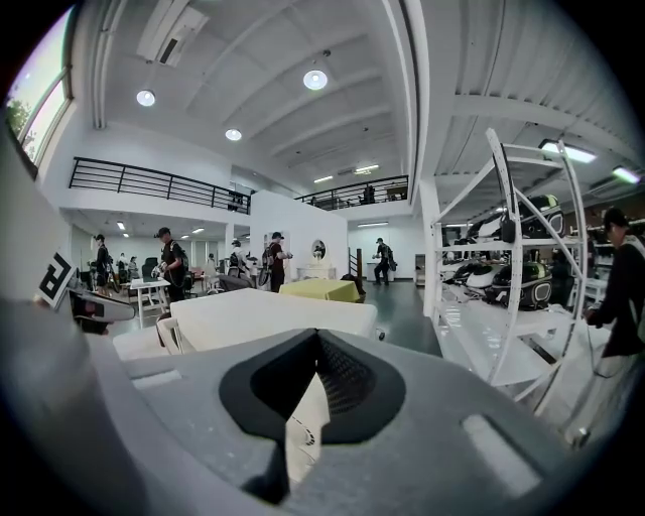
Q1. hey which is further back, the surface at [196, 316] or the surface at [384, 132]
Tell me briefly.
A1. The surface at [384, 132] is further away.

Q2. Find the real distance, not the image one, between the surface at [347, 172] and the surface at [280, 154]. In m, please. Tell me briefly.
A2. Best guess: 2.93 meters.

Q3. How far is the surface at [334, 392] from where the picture was taken? In m, please. Tell me briefly.
A3. The depth is 0.08 meters.

